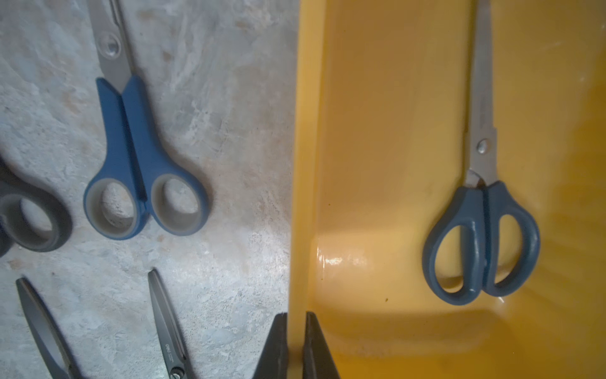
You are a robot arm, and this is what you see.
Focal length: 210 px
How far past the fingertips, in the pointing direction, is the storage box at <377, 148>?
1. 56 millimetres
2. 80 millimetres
1
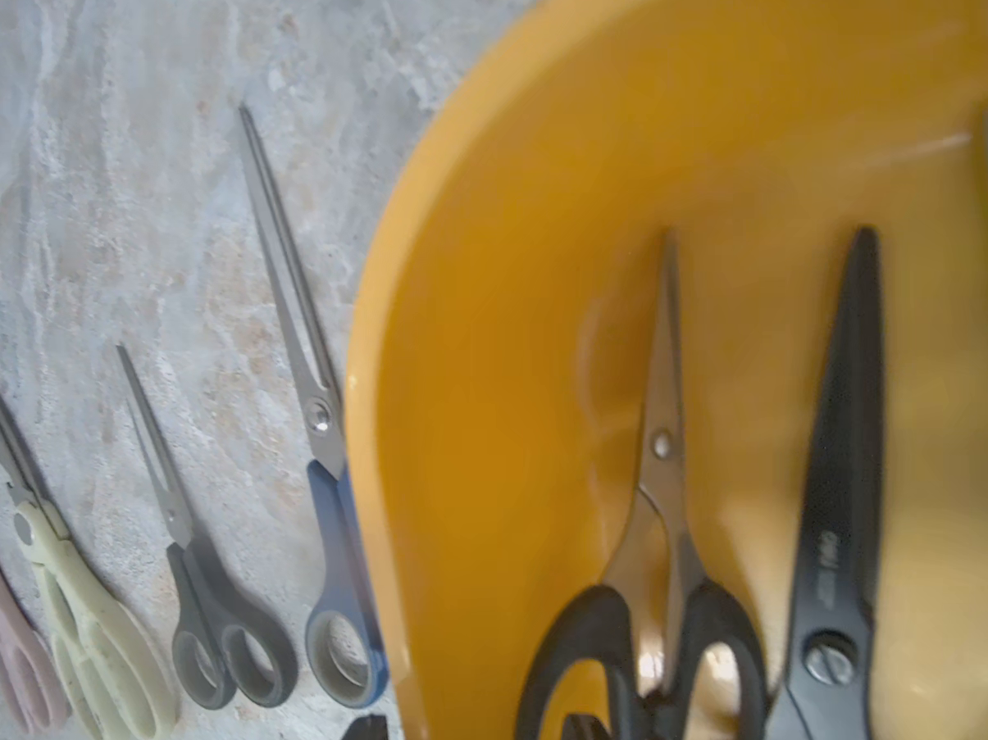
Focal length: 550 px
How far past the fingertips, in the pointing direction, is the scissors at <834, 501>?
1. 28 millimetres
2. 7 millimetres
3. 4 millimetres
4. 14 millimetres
1
